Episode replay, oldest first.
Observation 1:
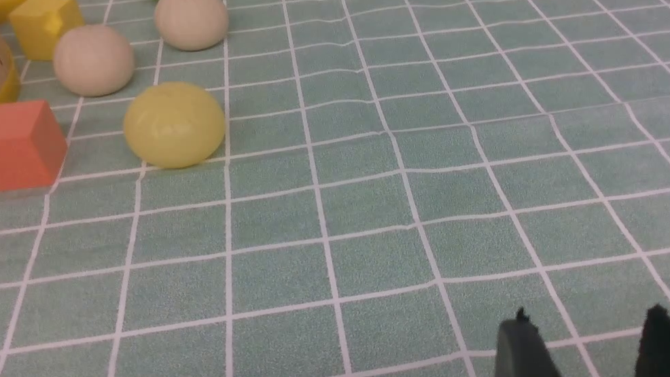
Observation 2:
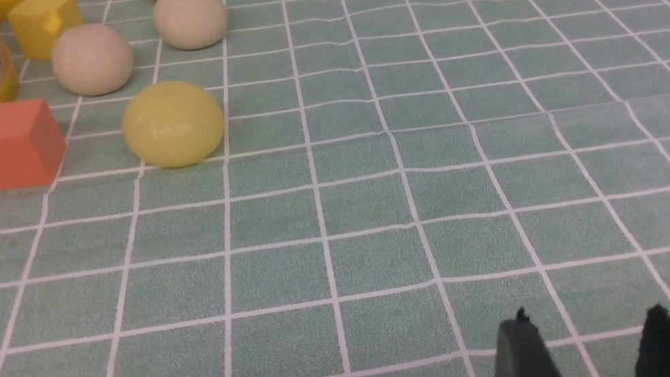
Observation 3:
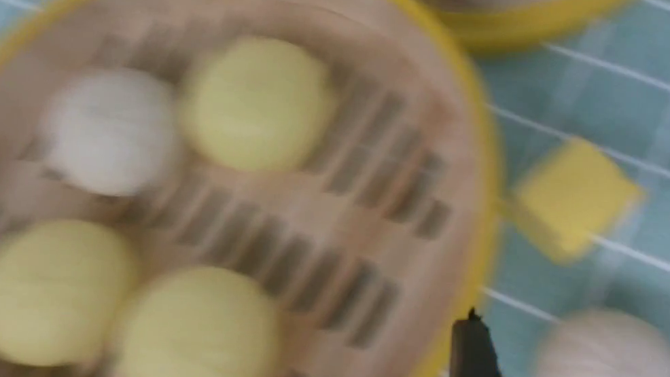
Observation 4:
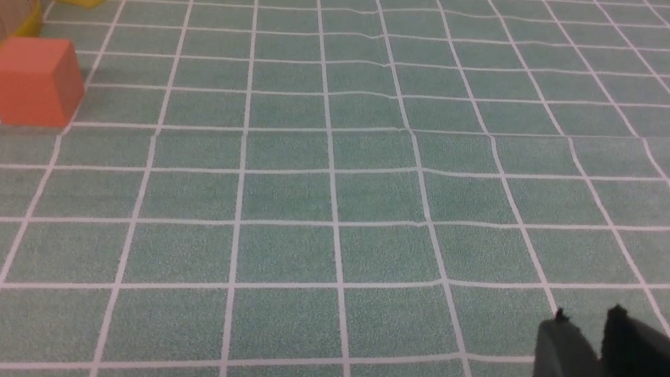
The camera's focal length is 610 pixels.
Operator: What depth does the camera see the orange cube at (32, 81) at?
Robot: 330 millimeters
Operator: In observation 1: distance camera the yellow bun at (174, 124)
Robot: 338 millimeters
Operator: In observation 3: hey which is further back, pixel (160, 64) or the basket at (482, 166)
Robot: Pixel (160, 64)
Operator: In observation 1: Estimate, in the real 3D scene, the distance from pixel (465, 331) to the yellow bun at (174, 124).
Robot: 190 millimeters
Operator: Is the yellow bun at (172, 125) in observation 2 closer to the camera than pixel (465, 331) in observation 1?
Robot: No
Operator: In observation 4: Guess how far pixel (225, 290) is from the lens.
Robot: 265 millimeters
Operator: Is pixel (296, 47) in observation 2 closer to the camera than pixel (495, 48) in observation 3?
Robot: No
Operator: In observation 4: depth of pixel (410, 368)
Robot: 238 millimeters
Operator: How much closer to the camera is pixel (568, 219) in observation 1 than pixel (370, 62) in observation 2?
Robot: 134 millimeters
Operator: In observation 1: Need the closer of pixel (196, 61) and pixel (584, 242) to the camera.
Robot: Pixel (584, 242)
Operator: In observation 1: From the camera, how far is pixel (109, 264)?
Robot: 301 millimeters
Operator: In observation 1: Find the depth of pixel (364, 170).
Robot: 340 millimeters
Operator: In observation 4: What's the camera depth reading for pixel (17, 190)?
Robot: 307 millimeters
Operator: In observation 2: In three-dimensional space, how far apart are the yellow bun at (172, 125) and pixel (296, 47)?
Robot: 149 millimeters
